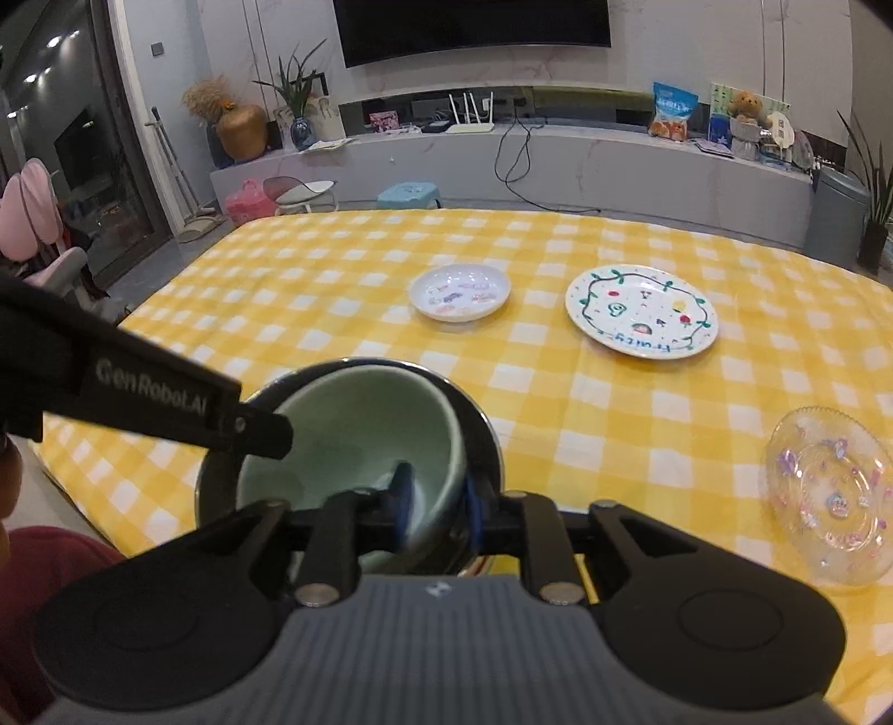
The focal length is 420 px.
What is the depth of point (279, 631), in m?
0.05
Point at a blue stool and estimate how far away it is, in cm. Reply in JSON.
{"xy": [411, 194], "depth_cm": 147.6}
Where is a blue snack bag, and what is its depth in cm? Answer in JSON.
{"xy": [674, 104], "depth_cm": 127.0}
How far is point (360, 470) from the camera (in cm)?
17.8
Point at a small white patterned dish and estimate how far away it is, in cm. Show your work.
Position in the image: (454, 293)
Edge pixels: (409, 293), (509, 293)
Size in the image = 509 - 409 = 100 px
True size ≈ 9.8 cm
Distance from the camera = focal length * true size / size in the image = 420 * 9.8 / 100 = 41.2 cm
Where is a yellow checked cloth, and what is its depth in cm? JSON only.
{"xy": [587, 421], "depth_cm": 28.0}
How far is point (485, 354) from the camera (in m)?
0.35
